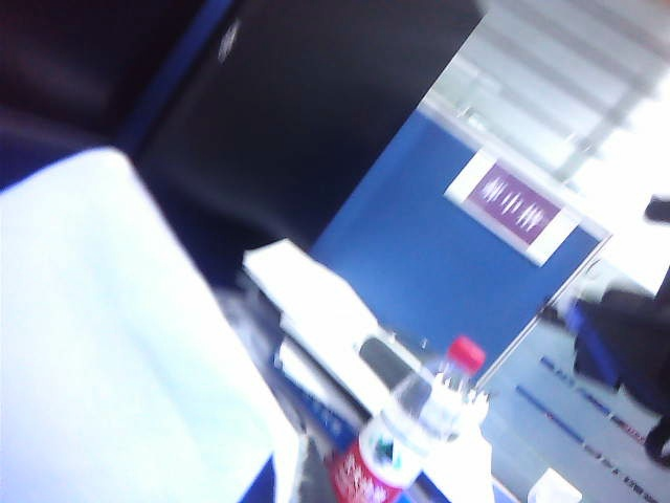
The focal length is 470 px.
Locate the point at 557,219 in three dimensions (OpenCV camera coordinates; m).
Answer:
(0.313, -0.049, 0.700)

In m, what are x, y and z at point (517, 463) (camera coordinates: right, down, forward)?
(0.269, 0.327, 0.740)

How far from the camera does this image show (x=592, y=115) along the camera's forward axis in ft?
2.389

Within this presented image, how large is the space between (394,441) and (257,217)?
34.3 centimetres

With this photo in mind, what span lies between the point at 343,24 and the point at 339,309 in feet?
1.162

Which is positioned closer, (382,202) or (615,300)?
(615,300)

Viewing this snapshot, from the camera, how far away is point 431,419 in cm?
44.3

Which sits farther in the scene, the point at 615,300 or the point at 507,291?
the point at 507,291

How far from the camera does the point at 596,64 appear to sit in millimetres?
724

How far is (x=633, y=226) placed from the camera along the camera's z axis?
70.2cm

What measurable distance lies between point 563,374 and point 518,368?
0.064m

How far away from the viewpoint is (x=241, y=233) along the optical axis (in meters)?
0.643

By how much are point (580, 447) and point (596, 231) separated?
0.323 m

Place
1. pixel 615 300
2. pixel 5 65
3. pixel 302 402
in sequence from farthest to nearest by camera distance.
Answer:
pixel 302 402, pixel 5 65, pixel 615 300

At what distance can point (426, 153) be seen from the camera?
74.1 centimetres

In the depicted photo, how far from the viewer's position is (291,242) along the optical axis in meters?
0.734

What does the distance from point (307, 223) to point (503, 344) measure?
34.9cm

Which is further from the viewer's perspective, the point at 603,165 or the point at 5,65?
the point at 603,165

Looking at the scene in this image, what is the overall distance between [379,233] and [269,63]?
1.106 feet

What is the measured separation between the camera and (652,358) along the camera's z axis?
23.7cm

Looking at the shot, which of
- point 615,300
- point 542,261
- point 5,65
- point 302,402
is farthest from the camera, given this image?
point 542,261

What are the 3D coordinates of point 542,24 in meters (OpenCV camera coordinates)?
(0.308, -0.354, 0.740)

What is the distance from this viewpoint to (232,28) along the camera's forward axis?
1.486ft
